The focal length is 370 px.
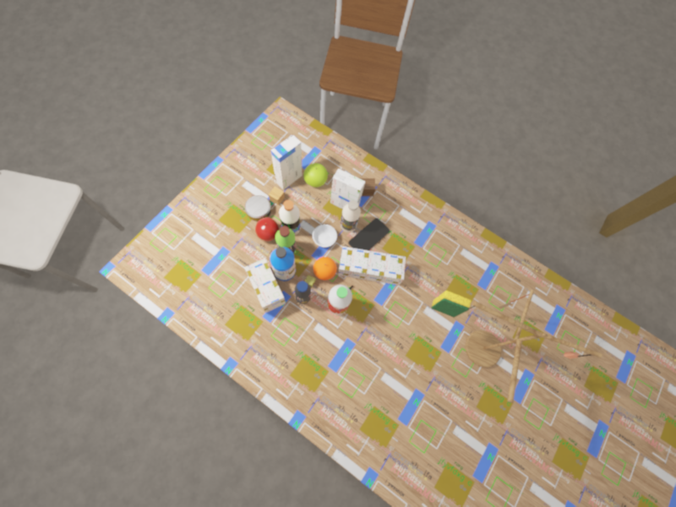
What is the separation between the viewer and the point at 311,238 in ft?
4.02

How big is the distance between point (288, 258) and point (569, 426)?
95.7 centimetres

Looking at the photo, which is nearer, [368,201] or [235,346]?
[235,346]

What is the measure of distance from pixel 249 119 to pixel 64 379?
1.87 meters

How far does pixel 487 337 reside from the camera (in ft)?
3.73

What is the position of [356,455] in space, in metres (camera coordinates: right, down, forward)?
(0.050, 0.556, 1.013)

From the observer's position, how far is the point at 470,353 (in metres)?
1.12

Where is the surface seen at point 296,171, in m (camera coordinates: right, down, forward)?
(-0.142, -0.280, 1.245)

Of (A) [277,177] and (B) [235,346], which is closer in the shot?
(B) [235,346]

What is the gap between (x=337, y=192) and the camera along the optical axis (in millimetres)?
1188

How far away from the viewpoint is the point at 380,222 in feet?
4.12

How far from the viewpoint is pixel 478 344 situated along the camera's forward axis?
44.45 inches

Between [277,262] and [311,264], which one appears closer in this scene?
[277,262]

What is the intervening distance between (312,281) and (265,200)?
31.8 centimetres

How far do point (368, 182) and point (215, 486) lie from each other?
161.6 centimetres

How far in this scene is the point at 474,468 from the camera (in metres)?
1.02

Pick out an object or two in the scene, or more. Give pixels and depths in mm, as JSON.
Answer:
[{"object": "phone", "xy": [369, 235], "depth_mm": 1235}, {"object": "bottle", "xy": [302, 292], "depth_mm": 1048}, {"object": "sponge", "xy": [450, 304], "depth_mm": 891}]

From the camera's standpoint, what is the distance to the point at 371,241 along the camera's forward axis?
4.030 ft
